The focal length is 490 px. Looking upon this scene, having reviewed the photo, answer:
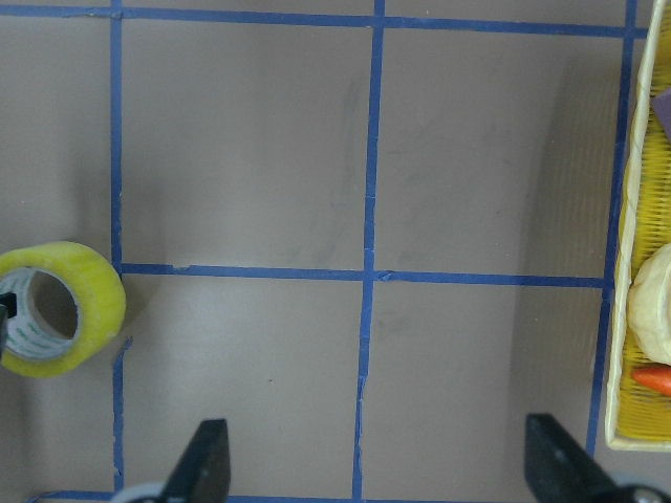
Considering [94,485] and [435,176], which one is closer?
[435,176]

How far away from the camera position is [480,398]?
490mm

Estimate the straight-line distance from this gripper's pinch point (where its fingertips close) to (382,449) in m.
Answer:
0.36

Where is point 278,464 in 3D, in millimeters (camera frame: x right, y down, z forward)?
(-59, 215, 495)

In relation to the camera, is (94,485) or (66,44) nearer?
(66,44)

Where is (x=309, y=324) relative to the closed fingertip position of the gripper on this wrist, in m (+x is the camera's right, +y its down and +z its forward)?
(-0.039, 0.012, 0.319)

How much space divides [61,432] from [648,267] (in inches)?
23.36

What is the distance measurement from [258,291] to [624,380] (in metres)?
0.38

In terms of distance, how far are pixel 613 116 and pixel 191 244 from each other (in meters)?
0.42

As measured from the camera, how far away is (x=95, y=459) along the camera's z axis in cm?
49.1

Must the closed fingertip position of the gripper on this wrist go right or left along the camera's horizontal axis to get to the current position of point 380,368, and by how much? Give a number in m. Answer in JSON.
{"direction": "right", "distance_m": 0.031}

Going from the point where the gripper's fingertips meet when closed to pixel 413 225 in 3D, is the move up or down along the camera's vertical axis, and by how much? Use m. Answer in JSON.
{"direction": "up", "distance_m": 0.084}

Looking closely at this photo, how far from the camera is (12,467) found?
1.612 ft

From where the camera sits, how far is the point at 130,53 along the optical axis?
17.67 inches

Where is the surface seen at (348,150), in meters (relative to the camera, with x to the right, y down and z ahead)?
(0.011, -0.097, 0.461)

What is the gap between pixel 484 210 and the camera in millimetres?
469

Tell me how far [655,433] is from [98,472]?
0.55 m

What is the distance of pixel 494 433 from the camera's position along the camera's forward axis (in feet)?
1.62

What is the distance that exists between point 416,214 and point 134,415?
0.34m

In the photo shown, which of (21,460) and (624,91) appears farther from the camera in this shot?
(21,460)

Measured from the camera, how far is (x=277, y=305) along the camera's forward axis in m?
0.48

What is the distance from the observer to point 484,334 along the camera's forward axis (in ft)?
1.58

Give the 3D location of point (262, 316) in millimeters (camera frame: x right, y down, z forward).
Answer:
(-73, 63, 478)

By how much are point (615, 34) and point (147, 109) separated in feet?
1.45

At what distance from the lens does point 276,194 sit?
0.47 m
